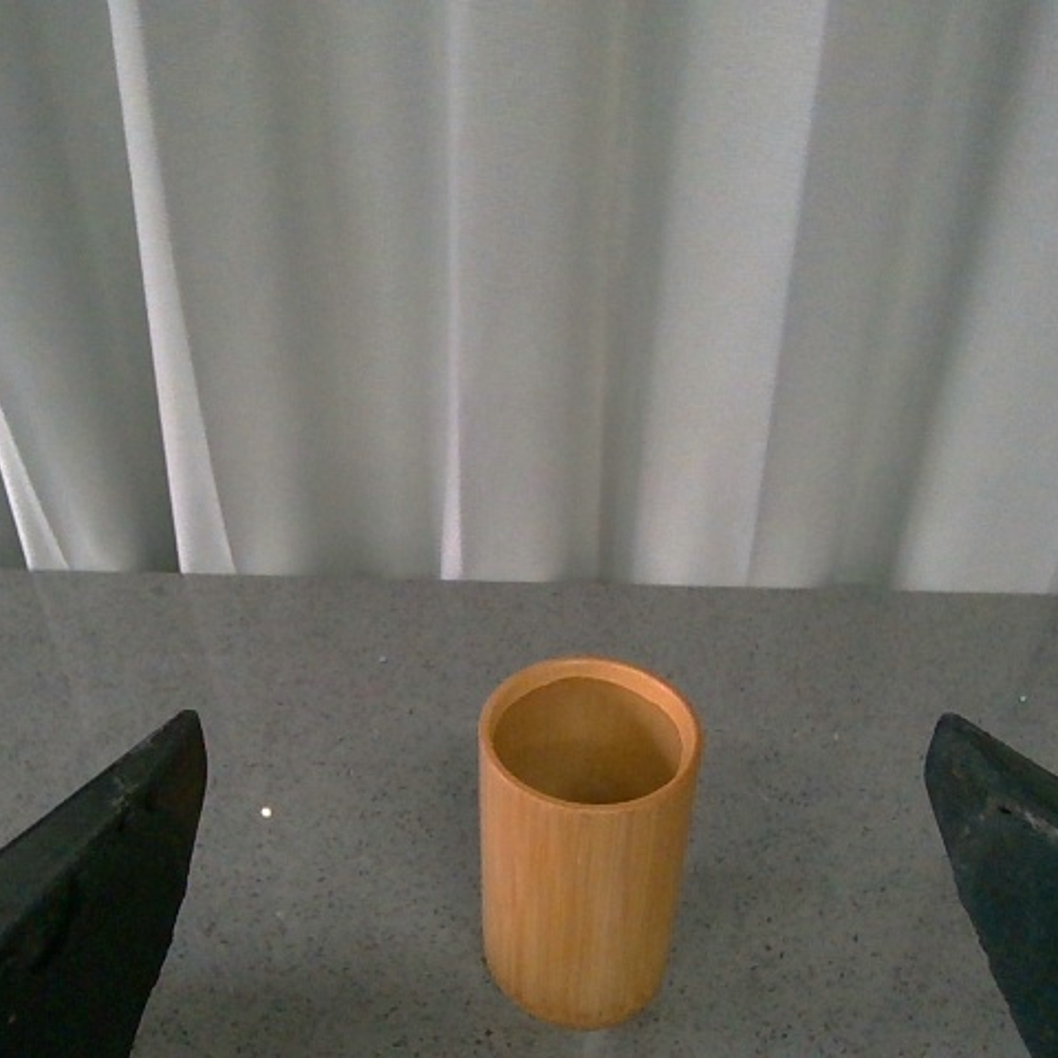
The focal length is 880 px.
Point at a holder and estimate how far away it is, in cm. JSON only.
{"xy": [585, 838], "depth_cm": 30.0}
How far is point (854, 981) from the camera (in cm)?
37.4
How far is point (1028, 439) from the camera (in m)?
0.577
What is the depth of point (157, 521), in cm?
68.3
